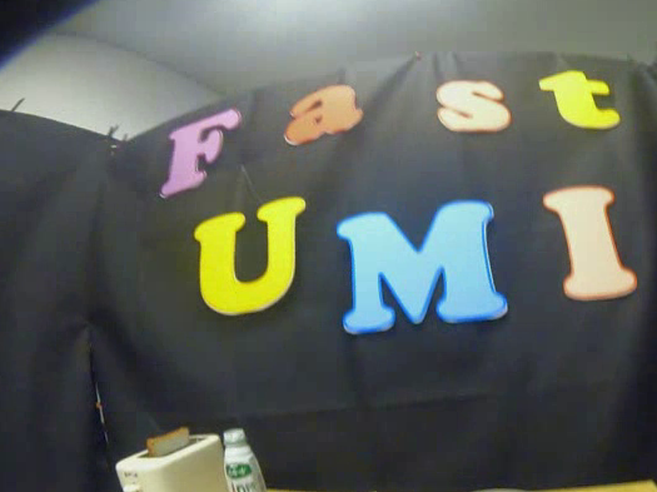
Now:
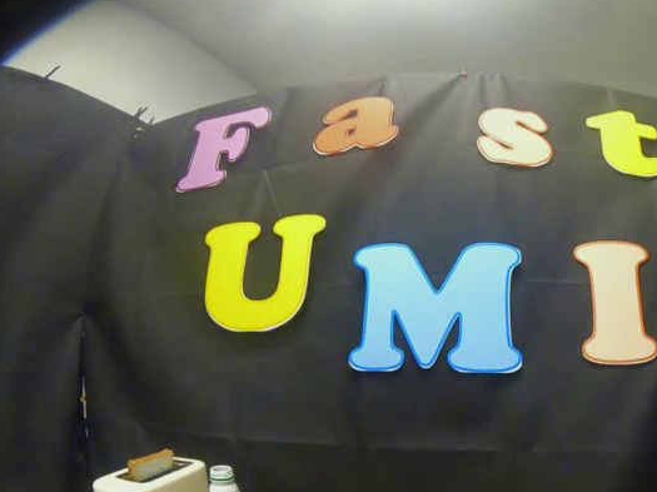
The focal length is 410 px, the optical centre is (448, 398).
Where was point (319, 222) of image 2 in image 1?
[299, 203]
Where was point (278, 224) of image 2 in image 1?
[261, 211]
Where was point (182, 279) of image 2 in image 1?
[177, 275]
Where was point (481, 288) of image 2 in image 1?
[459, 243]
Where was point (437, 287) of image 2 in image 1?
[418, 247]
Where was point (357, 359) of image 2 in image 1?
[351, 323]
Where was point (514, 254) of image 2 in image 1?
[487, 209]
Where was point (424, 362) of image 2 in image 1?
[415, 317]
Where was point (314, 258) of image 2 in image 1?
[299, 236]
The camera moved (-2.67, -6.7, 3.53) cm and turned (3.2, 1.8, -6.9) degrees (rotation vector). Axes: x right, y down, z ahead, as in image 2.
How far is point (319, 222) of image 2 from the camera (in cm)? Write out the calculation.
Same point in image 1: (299, 203)
Lens distortion: too large to triangulate
Depth ≈ 74.9 cm
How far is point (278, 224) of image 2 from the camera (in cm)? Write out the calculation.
Same point in image 1: (261, 211)
Lens distortion: too large to triangulate
Depth ≈ 75.2 cm
